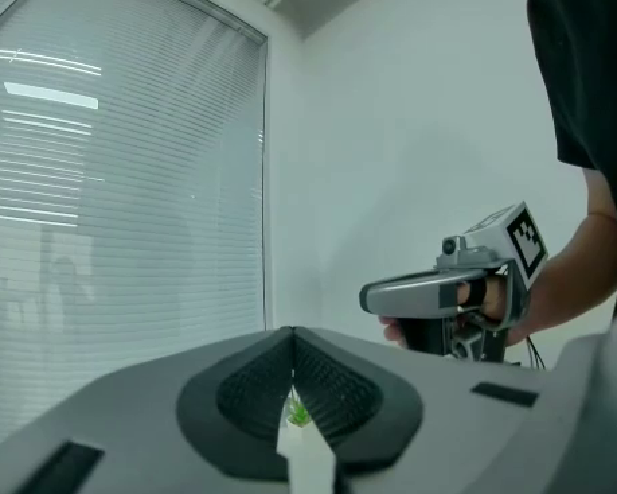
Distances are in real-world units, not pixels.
What's the spatial distance between the point at [406, 271] and the point at [316, 43]?
1430 mm
Can you tell how far the point at [406, 271] is from the camera?
657 mm
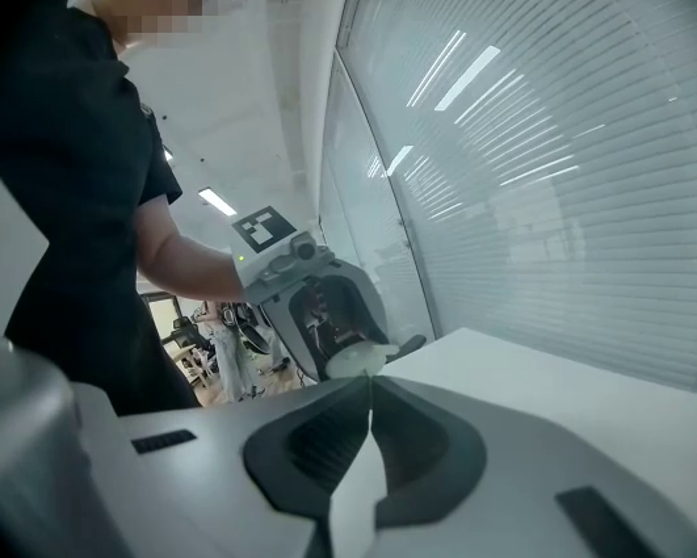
What's the spatial distance between the point at [268, 139] and the point at [490, 289]?
3928 mm
Can you tell how far the point at [268, 139] is from the camera?
2952 mm
